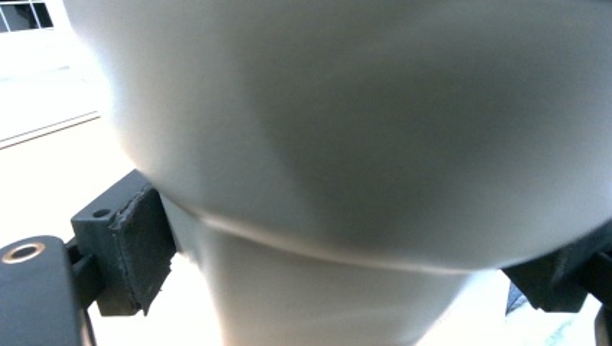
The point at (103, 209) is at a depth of 6.9 centimeters.
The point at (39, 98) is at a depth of 23.9 centimeters.
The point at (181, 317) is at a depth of 13.0 centimeters.
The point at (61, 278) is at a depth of 5.6 centimeters.
